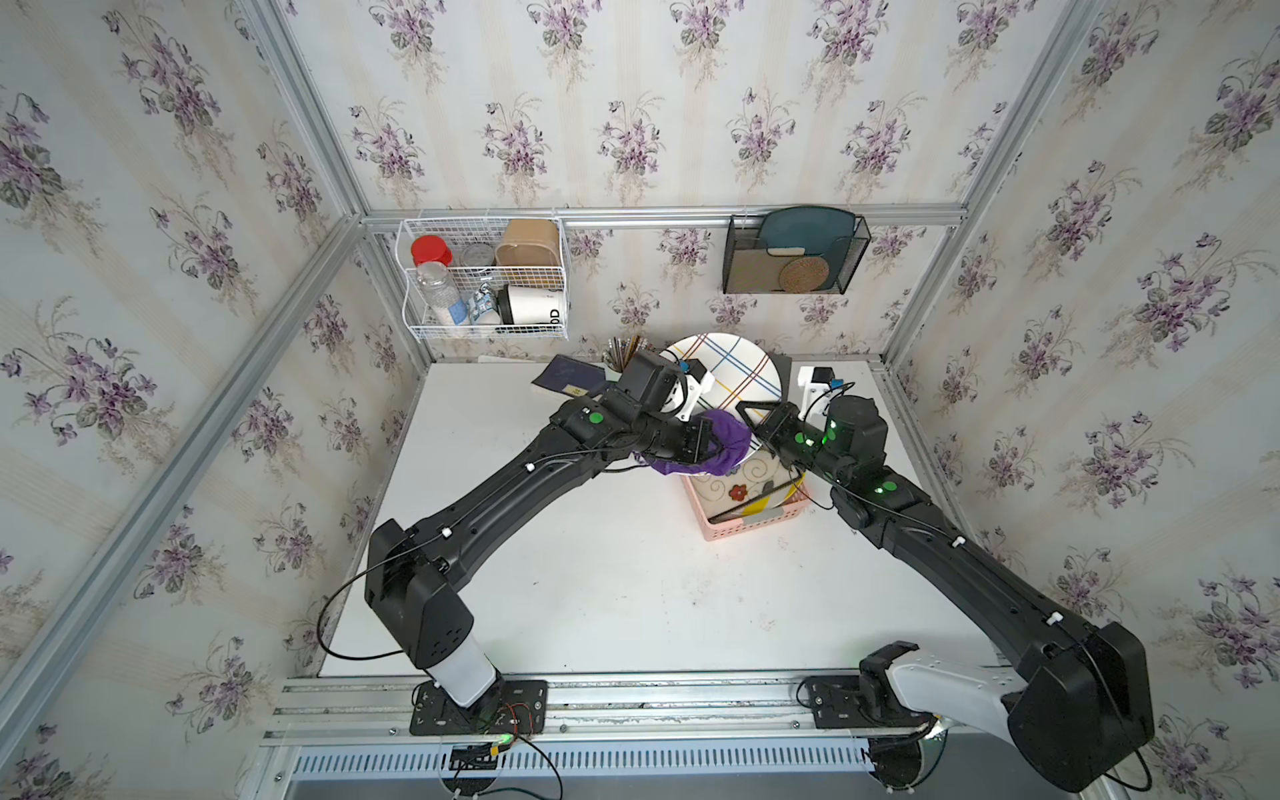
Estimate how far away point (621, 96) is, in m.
0.835
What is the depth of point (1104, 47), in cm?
71.3
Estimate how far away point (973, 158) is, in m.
0.908
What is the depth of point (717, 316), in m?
1.191
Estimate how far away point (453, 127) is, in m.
0.863
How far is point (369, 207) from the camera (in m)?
0.954
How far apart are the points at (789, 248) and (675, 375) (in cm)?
51.6
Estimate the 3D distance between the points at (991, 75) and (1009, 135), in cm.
10.6
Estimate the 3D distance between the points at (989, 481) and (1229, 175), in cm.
56.4
